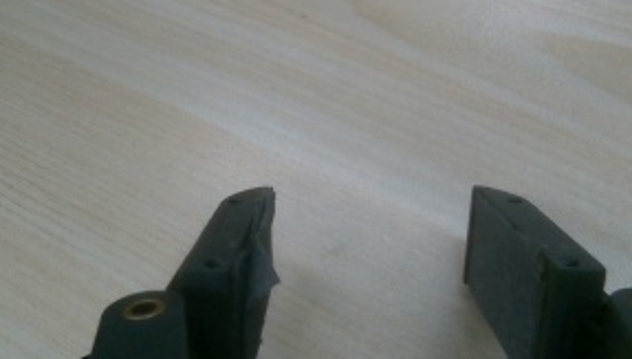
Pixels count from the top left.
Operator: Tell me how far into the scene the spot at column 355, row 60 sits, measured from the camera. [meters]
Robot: 0.146 m
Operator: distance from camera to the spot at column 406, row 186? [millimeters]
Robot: 127 mm
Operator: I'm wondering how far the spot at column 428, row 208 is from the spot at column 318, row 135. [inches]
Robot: 1.5 in
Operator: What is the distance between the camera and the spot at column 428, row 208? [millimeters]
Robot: 124 mm
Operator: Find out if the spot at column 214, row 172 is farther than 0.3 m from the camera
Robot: no
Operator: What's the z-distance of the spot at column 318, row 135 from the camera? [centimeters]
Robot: 13.7 cm
